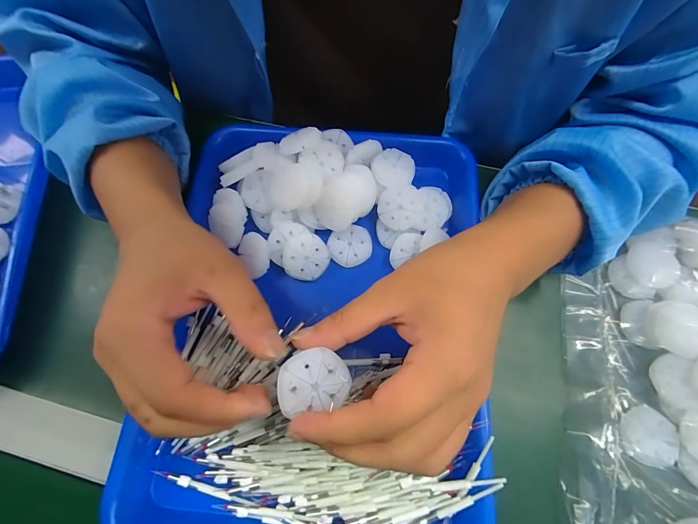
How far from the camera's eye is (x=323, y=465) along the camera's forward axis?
0.752 ft

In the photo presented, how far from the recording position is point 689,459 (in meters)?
0.24

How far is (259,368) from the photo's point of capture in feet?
0.85

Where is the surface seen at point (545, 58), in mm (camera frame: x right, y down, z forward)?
(135, -140, 232)

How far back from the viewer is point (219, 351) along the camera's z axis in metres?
0.26

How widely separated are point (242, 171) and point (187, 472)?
0.771 feet

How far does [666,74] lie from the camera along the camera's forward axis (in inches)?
8.51

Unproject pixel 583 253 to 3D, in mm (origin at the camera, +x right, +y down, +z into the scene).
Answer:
(167, -6, 239)

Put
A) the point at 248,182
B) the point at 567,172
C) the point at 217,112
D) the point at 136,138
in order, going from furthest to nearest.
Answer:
the point at 217,112 → the point at 248,182 → the point at 136,138 → the point at 567,172

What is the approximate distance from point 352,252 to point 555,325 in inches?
7.07

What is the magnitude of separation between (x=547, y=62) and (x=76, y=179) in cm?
34.5

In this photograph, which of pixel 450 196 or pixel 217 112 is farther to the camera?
pixel 217 112

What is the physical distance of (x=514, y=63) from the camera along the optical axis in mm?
238

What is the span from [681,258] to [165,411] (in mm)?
391

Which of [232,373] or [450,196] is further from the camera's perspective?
[450,196]

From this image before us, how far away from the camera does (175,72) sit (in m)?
0.31

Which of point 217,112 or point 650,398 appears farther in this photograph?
point 217,112

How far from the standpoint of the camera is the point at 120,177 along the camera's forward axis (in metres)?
0.24

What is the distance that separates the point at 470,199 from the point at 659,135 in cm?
13.1

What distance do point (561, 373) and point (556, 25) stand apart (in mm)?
247

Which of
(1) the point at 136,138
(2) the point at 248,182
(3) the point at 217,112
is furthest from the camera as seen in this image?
(3) the point at 217,112

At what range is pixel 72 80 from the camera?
24.7cm

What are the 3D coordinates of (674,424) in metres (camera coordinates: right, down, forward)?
(0.237, 0.118, 0.245)
